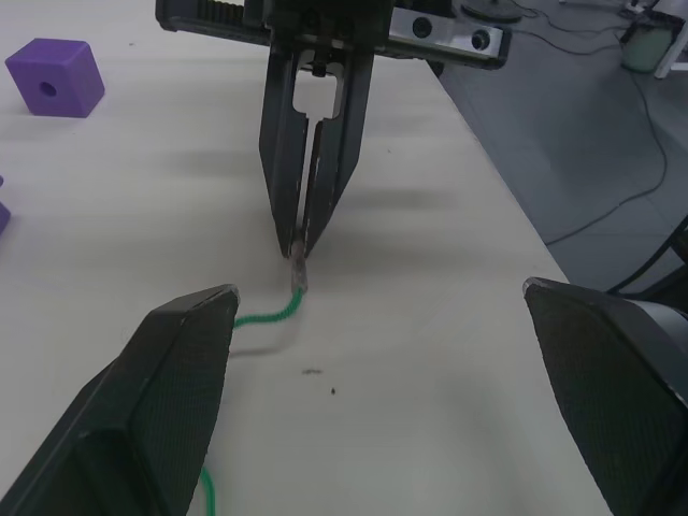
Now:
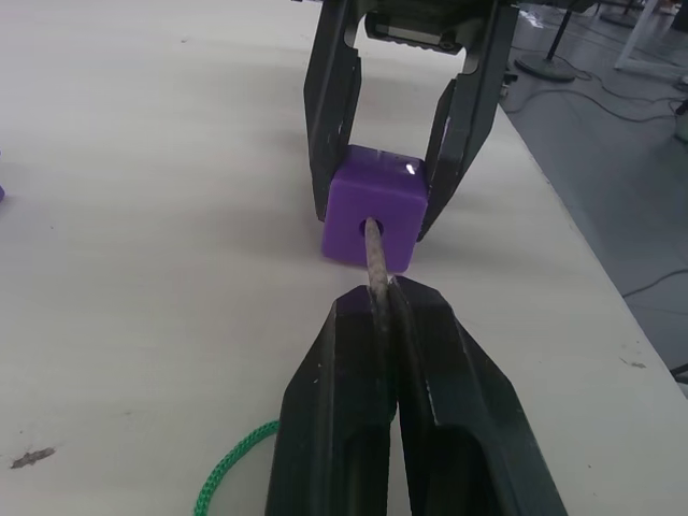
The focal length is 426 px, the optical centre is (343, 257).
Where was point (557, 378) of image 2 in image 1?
[482, 301]
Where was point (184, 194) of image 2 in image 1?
[163, 193]
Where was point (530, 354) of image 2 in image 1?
[461, 285]
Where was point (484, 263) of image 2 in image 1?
[422, 219]
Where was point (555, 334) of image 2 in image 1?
[481, 268]
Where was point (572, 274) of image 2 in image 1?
[495, 218]
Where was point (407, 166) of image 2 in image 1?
moved
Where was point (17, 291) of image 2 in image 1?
[45, 294]
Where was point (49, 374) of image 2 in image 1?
[89, 352]
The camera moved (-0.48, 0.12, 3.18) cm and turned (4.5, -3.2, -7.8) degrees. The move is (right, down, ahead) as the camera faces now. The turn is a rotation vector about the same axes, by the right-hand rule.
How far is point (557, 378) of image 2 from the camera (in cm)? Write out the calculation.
Match in image 1: (482, 301)
Lens distortion: small
With the camera's turn undone = (482, 301) rotated by (-4.5, 3.2, 7.8) degrees = (501, 357)
Parallax in x = 501 − 557 = -56 px
Pixels from centre = 501 − 343 = 158 px
Depth = (focal length × move right − pixels from centre × move ahead) ÷ parallax = (426 × (-0.48) − 158 × 3.18) ÷ (-56) = (-204.48 − 502.44) ÷ (-56) = -706.92 ÷ (-56) = 12.6 cm
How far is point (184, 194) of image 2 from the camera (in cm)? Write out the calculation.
Match in image 1: (163, 193)
Lens distortion: small
With the camera's turn undone = (163, 193) rotated by (-4.5, 3.2, 7.8) degrees = (200, 206)
Parallax in x = 200 − 184 = 16 px
Pixels from centre = 200 − 343 = -143 px
Depth = (focal length × move right − pixels from centre × move ahead) ÷ parallax = (426 × (-0.48) − (-143) × 3.18) ÷ 16 = (-204.48 − (-454.74)) ÷ 16 = 250.26 ÷ 16 = 15.6 cm
